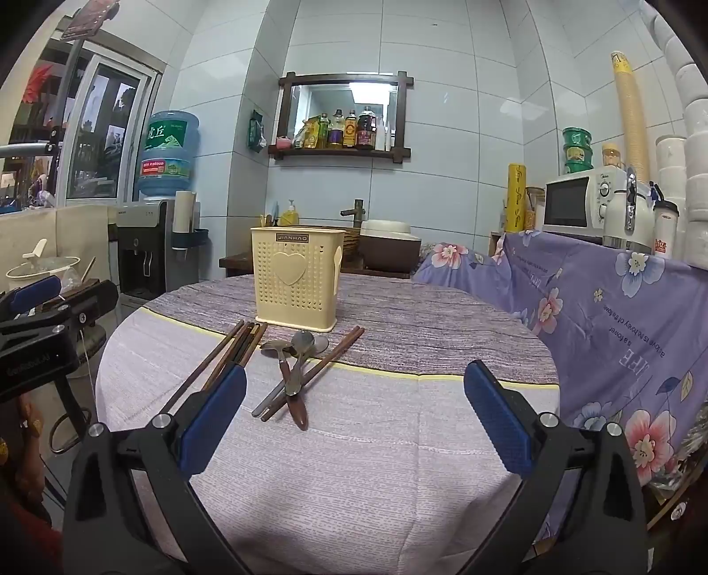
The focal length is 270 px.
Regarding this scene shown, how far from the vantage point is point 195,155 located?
1033 mm

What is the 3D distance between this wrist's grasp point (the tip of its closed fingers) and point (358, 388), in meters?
0.165

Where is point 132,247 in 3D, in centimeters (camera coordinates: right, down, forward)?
(-95.2, -16.2, 86.4)

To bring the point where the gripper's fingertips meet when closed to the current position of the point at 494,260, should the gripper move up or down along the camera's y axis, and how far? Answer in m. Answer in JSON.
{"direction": "up", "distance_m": 0.138}

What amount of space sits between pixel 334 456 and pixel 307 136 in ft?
4.782

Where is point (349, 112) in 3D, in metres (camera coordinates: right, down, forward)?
(-0.030, -0.960, 1.289)

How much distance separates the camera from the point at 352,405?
0.246 meters

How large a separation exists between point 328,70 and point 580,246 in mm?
1582

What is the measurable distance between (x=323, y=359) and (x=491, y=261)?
2.981 ft

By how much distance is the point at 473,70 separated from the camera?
3.768ft

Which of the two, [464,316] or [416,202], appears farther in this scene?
[416,202]

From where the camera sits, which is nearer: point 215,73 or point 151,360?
point 151,360

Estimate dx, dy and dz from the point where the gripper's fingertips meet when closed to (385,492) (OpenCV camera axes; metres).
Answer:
(0.019, 0.103, 0.015)

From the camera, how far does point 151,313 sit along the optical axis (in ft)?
1.329

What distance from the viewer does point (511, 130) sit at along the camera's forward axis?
1217 millimetres

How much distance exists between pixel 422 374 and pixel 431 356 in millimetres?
54

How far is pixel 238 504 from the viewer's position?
119 mm

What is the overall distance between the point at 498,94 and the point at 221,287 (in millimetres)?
1746

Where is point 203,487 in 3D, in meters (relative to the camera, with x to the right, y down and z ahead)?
(-0.102, 0.137, 0.124)

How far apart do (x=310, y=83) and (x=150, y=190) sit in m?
1.066

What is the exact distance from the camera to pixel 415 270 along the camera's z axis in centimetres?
102.6

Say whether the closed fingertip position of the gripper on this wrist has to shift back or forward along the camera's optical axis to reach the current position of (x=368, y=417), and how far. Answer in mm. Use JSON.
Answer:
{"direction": "forward", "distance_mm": 101}

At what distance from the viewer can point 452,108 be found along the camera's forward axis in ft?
4.054

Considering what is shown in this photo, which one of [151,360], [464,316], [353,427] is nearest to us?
[353,427]

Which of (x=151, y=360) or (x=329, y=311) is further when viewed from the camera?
(x=329, y=311)

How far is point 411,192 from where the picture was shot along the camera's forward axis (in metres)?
1.376

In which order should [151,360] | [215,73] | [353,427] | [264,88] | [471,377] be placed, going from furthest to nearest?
[264,88] → [215,73] → [151,360] → [353,427] → [471,377]
